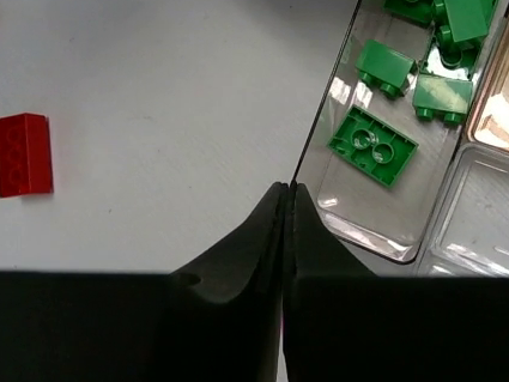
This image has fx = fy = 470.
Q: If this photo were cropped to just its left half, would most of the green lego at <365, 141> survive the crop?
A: no
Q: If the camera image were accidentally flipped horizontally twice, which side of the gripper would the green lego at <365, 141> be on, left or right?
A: right
